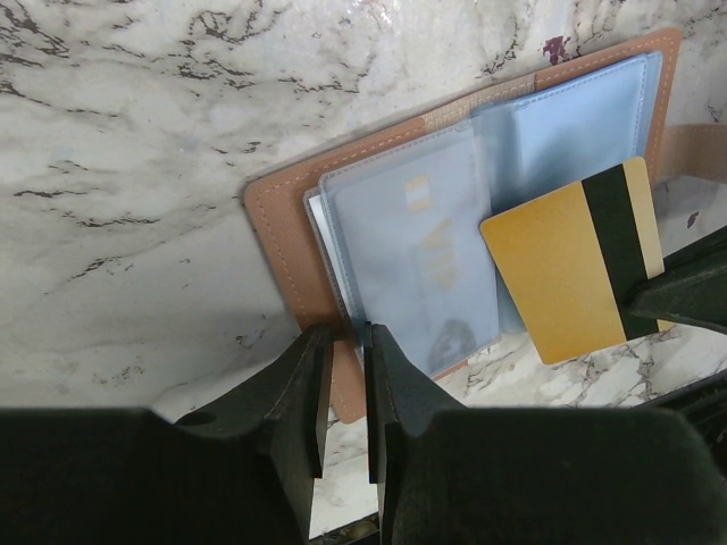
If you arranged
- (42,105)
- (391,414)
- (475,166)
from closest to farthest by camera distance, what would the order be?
(391,414), (42,105), (475,166)

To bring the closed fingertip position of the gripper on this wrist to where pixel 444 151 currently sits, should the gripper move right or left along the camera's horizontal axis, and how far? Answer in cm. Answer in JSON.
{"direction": "right", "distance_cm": 3.1}

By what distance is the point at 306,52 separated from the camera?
11.5cm

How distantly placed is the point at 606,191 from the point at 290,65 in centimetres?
10.7

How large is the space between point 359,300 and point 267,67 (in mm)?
72

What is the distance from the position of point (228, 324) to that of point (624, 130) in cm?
15.5

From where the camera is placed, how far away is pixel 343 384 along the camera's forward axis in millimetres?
167

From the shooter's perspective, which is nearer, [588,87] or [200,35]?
[200,35]

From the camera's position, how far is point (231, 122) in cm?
11.3

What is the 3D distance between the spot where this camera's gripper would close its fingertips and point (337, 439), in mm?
59

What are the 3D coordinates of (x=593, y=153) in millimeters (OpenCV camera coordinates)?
(82, -45, 160)

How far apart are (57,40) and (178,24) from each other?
0.081 feet

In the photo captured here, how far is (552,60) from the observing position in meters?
0.153

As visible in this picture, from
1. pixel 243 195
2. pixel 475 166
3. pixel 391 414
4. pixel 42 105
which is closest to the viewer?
pixel 391 414

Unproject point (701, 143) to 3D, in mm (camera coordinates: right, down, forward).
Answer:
(163, -66, 215)

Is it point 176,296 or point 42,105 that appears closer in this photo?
point 42,105

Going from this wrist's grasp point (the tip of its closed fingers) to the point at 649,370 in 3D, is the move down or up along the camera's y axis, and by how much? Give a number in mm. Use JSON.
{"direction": "down", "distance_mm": 44}

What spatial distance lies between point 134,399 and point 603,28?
7.89 inches

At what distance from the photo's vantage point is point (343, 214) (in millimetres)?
130

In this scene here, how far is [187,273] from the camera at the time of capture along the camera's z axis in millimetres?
125

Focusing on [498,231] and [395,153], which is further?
[498,231]

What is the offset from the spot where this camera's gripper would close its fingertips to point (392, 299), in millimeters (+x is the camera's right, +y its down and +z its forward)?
(15, -12, 1)

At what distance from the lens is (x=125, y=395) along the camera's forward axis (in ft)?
0.430

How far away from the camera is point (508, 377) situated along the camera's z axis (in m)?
0.222

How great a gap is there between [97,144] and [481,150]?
0.108 metres

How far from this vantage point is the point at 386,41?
0.123m

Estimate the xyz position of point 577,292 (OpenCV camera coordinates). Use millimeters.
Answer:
(82, 6, 173)
